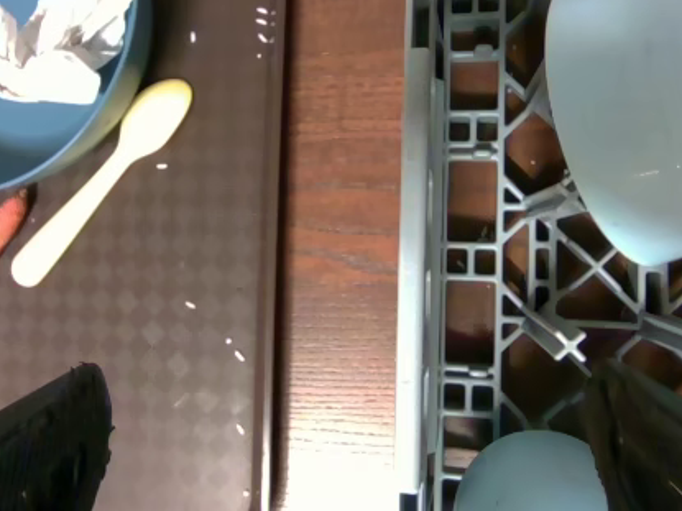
Question: After mirroring the image top-to-bottom, is the white bowl @ (679,101) on the right or left side?
Answer: right

Question: Which side edge, right or left, could the white tissue reach with the shorter sideways trip?
Answer: left

Question: From the wrist camera's view, which side of the white tissue faces away from the gripper: left or right?
Answer: left

